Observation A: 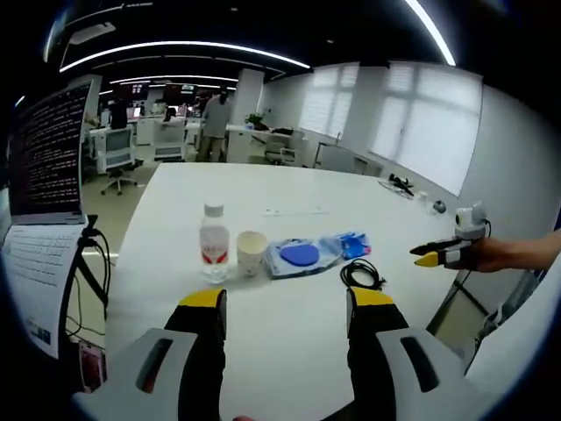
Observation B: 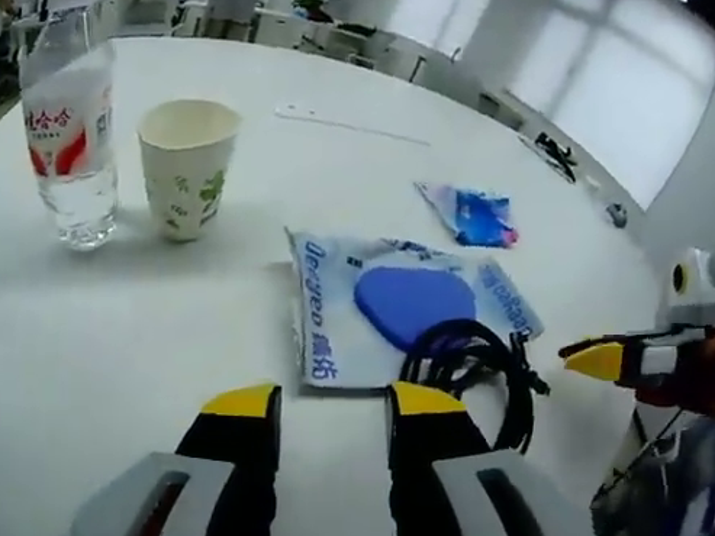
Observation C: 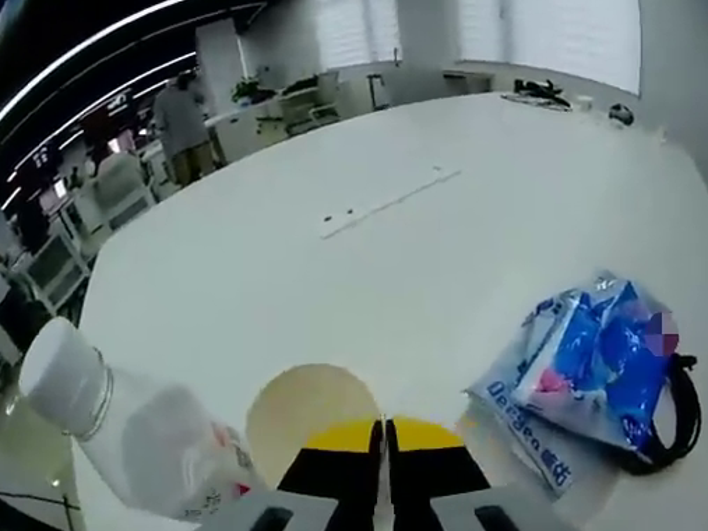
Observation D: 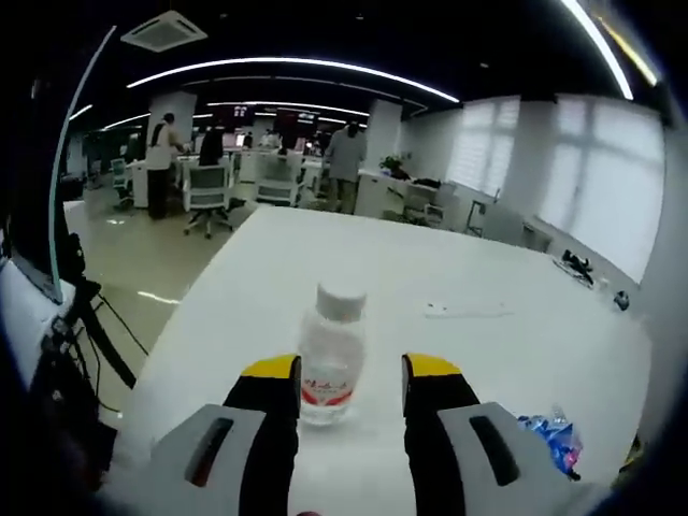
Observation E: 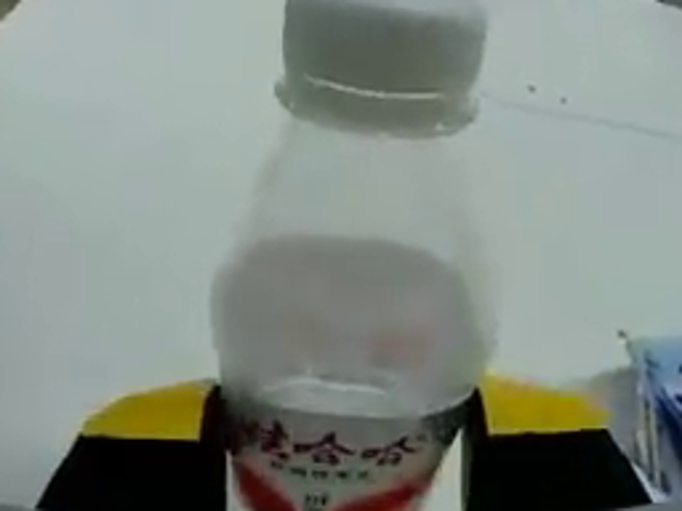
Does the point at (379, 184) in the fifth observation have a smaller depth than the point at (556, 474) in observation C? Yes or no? yes
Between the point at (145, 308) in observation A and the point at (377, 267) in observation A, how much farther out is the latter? approx. 0.26m
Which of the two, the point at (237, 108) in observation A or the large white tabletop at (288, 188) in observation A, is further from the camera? the point at (237, 108) in observation A
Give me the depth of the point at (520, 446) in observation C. approx. 0.14m
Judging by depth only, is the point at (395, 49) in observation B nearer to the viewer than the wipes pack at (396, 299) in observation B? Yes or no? no
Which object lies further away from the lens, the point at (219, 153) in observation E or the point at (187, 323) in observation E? the point at (219, 153) in observation E
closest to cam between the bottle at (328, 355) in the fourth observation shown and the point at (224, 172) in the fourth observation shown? the bottle at (328, 355) in the fourth observation shown
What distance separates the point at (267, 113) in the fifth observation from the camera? approx. 0.38m
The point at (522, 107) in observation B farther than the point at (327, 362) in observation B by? approx. 2.08m
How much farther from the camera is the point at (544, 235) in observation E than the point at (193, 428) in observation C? 0.26m
